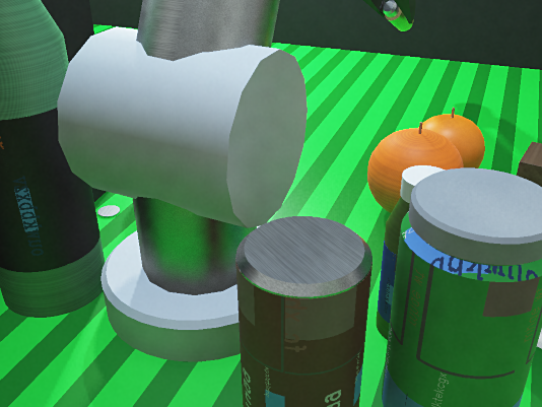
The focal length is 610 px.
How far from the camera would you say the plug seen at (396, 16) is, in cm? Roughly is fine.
75
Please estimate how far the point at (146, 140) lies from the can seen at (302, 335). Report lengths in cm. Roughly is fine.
14
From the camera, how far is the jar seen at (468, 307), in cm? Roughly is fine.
27
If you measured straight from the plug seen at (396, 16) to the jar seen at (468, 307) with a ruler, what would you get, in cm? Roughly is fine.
56
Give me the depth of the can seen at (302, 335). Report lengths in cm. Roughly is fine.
28
